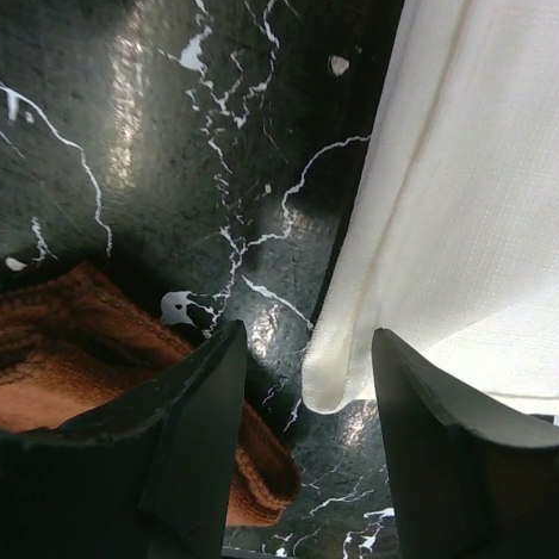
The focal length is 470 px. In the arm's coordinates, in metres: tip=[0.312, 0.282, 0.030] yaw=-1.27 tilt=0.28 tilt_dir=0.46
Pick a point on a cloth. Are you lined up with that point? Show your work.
Cloth: at (515, 242)
Going straight down, the gripper lands at: (307, 302)
Error right in the image ≈ 0.064 m
Error up in the image ≈ 0.028 m
Image right, in the arm's axes = (cos(yaw), sin(yaw)) = (cos(-1.27), sin(-1.27)) = (0.296, -0.955)
Image up, in the arm's axes = (-sin(yaw), cos(yaw)) = (0.955, 0.296)
Move = error right * image right + error up * image up = 0.064 * (0.296, -0.955) + 0.028 * (0.955, 0.296) = (0.046, -0.053) m
New position = tip + move = (0.312, 0.282) + (0.046, -0.053) = (0.358, 0.229) m
Distance to move = sqrt(0.046^2 + (-0.053)^2) = 0.070 m
Lined up (within 0.02 m)? 0.070 >= 0.02, so no
